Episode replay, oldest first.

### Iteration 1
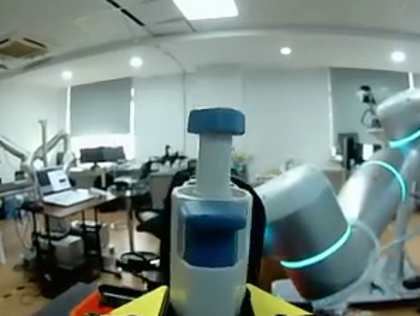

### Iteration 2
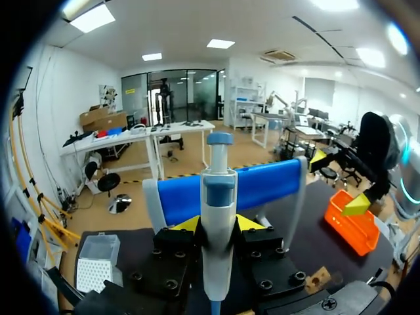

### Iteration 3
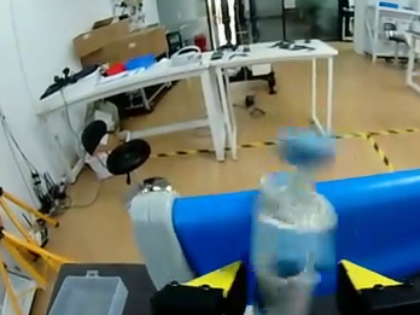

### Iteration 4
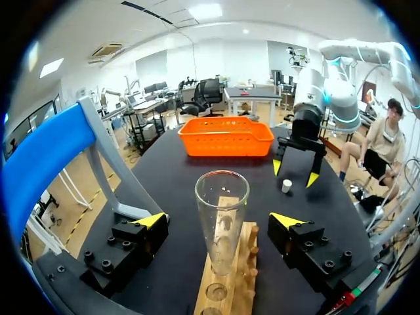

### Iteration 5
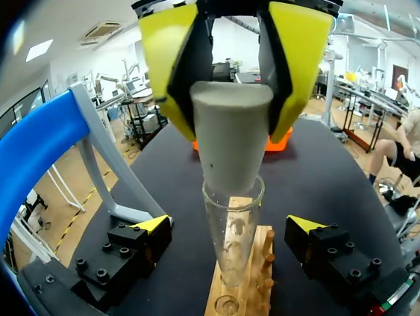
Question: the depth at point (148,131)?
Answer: 2.43 m

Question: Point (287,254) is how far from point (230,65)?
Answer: 3.95 m

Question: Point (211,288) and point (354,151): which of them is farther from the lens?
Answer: point (354,151)

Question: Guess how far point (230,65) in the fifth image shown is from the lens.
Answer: 3.34 m

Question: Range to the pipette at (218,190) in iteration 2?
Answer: 0.10 m

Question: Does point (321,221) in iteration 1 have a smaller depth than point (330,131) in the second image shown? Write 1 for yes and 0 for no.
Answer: 1

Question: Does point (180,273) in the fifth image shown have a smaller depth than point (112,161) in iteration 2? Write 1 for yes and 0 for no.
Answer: 1

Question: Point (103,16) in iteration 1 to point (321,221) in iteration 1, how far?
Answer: 3.41 m

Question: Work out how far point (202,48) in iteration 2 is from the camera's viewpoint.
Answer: 2.88 m

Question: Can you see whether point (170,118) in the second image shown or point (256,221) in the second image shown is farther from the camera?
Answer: point (170,118) in the second image shown

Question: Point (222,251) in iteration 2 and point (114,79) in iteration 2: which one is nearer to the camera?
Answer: point (222,251) in iteration 2

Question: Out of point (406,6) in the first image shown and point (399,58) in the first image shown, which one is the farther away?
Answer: point (399,58) in the first image shown

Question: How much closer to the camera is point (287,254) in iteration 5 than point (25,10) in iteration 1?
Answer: 2.23 m

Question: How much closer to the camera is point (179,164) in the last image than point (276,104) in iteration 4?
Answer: 3.90 m

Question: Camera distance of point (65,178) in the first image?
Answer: 2.31 m

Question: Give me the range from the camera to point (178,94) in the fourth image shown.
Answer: 2.19 m

